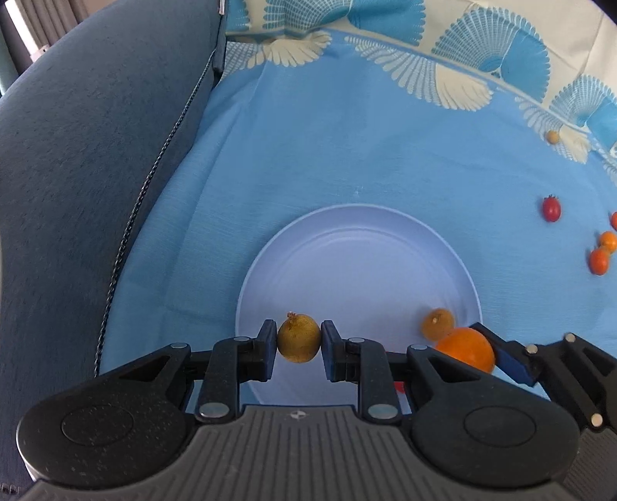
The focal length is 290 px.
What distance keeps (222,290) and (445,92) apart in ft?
1.307

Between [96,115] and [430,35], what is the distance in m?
0.463

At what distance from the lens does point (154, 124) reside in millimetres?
214

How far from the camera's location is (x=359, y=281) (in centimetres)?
21.8

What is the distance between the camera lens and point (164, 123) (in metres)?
0.229

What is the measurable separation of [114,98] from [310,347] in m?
0.224

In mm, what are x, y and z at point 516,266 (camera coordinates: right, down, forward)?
(224, 9, 237)

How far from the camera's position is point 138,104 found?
187 mm

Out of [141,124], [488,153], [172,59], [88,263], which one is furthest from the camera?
[488,153]

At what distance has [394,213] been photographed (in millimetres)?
226

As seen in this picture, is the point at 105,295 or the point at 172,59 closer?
the point at 105,295

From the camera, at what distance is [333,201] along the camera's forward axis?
25.1 cm

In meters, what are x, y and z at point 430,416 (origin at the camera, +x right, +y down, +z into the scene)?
(0.030, 0.037, 0.055)

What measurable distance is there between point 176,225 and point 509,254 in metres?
0.321

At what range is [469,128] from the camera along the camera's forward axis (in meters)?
0.306

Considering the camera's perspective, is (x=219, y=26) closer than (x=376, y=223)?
No

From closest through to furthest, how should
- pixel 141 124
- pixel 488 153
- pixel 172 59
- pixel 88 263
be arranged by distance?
1. pixel 88 263
2. pixel 141 124
3. pixel 172 59
4. pixel 488 153

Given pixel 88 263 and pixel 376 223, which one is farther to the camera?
pixel 376 223

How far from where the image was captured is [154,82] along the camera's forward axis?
7.86 inches

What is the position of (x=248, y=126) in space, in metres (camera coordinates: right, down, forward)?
(-0.055, -0.137, 0.273)

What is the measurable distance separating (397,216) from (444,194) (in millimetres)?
83

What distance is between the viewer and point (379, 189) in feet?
0.854

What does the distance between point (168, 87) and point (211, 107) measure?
0.264 ft
